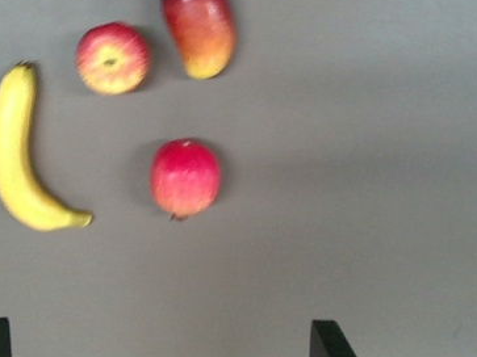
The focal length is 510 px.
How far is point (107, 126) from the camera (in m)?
0.576
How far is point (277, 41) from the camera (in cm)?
56.0
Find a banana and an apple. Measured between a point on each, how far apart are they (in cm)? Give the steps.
Banana: pixel (22, 194), depth ≈ 55.4 cm
Apple: pixel (113, 53), depth ≈ 49.8 cm
Gap across the image ≈ 17.9 cm
Depth gap = 55.4 - 49.8 = 5.6 cm
Total distance = sqrt(gap across the image^2 + depth gap^2) = sqrt(17.9^2 + 5.6^2) = 18.8 cm
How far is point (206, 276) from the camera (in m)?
0.613
